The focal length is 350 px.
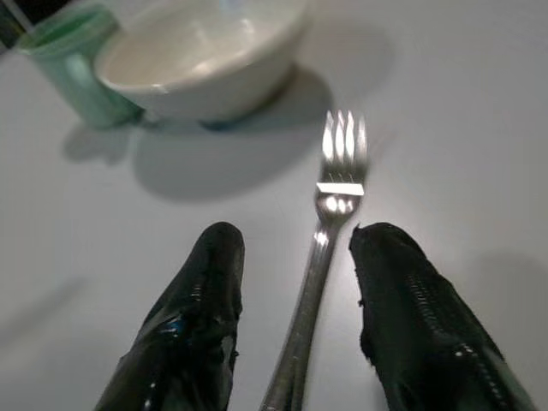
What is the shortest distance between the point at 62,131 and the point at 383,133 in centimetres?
29.8

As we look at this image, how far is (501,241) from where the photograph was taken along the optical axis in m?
0.153

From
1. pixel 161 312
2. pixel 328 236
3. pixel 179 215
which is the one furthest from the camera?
pixel 179 215

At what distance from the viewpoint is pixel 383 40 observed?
28.2 centimetres

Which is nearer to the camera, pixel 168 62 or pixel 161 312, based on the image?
pixel 161 312

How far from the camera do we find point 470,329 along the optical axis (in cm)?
6.7

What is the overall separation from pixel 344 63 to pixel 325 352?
0.221 metres

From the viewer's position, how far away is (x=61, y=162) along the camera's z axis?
0.300m

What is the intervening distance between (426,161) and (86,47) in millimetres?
256

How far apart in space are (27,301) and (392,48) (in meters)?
0.309

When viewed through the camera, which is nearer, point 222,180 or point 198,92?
point 198,92

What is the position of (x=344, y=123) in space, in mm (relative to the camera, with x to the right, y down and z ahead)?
(47, -51, 228)

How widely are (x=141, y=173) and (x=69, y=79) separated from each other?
0.092 m

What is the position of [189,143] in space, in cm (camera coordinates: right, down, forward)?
(-6.4, -4.5, 26.6)

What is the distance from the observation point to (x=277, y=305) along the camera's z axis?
0.160 m

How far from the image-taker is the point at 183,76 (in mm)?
293

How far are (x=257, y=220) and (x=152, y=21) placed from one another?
200mm

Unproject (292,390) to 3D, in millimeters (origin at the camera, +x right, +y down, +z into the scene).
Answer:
(7, 75, 137)

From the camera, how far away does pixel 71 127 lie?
13.13 inches

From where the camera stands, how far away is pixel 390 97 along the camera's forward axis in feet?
0.770

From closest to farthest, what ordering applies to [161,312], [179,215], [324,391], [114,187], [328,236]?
1. [161,312]
2. [324,391]
3. [328,236]
4. [179,215]
5. [114,187]

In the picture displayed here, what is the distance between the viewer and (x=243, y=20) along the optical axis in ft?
0.907

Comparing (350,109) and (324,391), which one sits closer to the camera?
(324,391)
